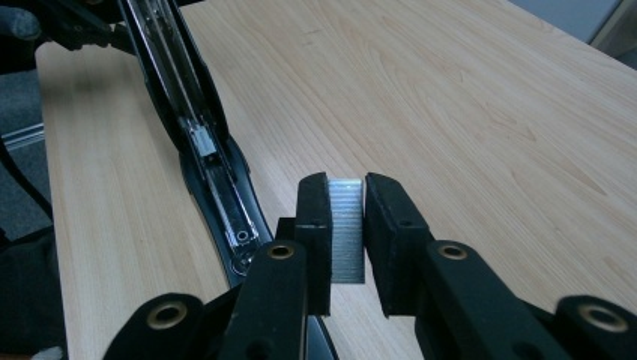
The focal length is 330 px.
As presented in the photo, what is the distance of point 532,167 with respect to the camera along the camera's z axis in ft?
0.958

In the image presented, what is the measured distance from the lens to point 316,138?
0.313m

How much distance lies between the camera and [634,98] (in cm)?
34.5

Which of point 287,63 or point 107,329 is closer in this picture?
point 107,329

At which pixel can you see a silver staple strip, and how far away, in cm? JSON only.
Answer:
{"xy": [346, 228], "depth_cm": 9.9}

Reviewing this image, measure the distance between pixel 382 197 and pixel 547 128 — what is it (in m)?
0.318

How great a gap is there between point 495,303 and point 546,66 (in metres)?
0.426

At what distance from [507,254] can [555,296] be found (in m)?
0.039

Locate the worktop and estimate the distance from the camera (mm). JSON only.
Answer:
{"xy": [466, 113], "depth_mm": 333}

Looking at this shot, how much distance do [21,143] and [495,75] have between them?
1473 mm

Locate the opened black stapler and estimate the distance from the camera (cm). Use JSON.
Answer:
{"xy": [214, 180], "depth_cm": 23.6}

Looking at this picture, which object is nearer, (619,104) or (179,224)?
(179,224)

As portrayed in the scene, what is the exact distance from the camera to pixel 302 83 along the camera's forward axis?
0.361 m

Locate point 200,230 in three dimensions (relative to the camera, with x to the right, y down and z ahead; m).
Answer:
(-0.092, 0.040, 0.257)

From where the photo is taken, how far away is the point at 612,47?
122.5 centimetres

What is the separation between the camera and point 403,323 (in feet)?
0.711

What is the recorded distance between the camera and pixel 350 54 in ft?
1.282

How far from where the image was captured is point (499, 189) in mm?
279

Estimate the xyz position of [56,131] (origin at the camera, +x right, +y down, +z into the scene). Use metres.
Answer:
(-0.258, -0.048, 0.319)

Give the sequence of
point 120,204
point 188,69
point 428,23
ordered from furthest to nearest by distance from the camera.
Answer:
point 428,23 → point 120,204 → point 188,69
